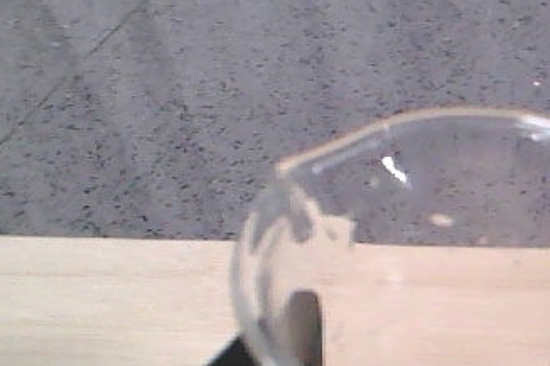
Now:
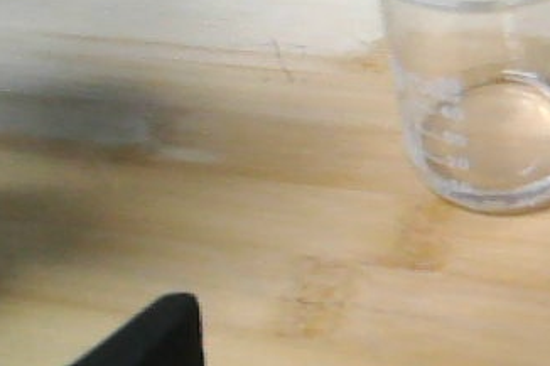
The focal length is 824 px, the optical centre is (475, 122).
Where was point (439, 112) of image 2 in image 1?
out of view
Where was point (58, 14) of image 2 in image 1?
out of view
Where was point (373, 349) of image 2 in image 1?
out of view
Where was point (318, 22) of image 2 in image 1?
out of view
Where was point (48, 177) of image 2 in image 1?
out of view
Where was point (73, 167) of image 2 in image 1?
out of view
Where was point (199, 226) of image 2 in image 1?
out of view
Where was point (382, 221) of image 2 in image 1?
out of view
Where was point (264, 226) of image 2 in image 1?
out of view
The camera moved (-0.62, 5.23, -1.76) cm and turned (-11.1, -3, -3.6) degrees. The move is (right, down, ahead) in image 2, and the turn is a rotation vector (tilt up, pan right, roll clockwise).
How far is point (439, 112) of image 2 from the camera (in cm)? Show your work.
Match in image 1: out of view, so can't triangulate
Estimated depth ~ 16.4 cm
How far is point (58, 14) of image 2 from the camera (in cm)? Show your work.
Match in image 1: out of view, so can't triangulate
Estimated depth ~ 24.8 cm
